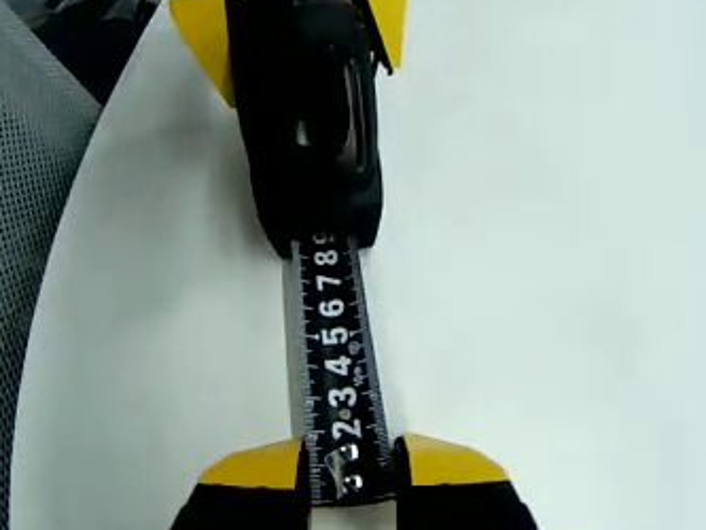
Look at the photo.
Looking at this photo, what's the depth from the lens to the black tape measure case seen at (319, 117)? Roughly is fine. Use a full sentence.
The estimated depth of the black tape measure case seen at (319, 117) from the camera is 13 centimetres.
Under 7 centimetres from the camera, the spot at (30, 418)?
no
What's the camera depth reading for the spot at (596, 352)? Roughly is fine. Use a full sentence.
The distance between the lens and the spot at (596, 352) is 14 centimetres.
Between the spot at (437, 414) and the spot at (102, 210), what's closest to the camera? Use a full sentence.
Of the spot at (437, 414) and the spot at (102, 210), the camera is closer to the spot at (437, 414).
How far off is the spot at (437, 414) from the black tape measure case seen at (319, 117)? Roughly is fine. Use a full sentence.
The distance from the black tape measure case seen at (319, 117) to the spot at (437, 414) is 10 centimetres.
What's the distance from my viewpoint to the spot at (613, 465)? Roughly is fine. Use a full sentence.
The range from the camera to the spot at (613, 465) is 12 centimetres.
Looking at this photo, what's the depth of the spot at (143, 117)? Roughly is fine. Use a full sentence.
The camera sees the spot at (143, 117) at a depth of 23 centimetres.
